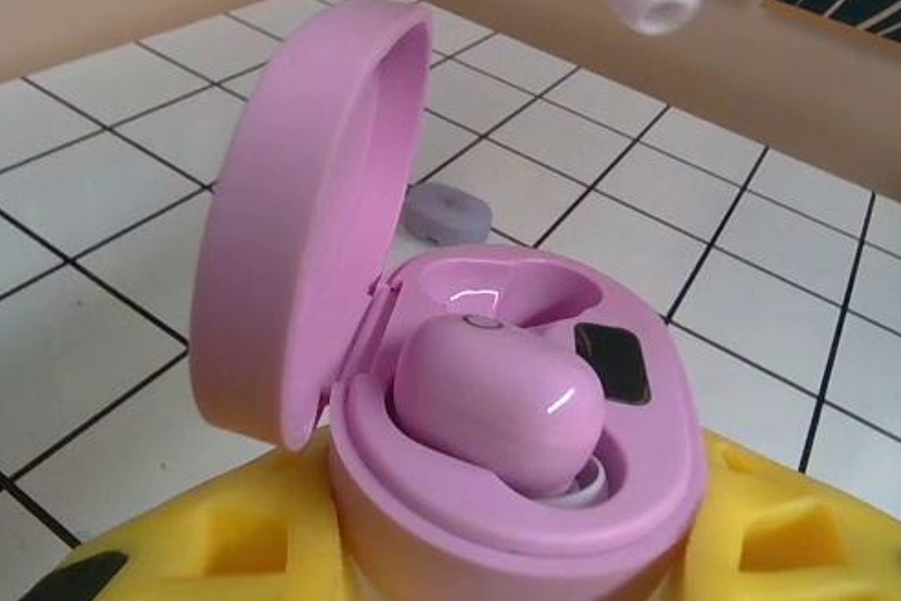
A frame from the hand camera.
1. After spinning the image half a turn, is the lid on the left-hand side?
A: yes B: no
B
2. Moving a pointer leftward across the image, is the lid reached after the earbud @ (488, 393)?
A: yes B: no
A
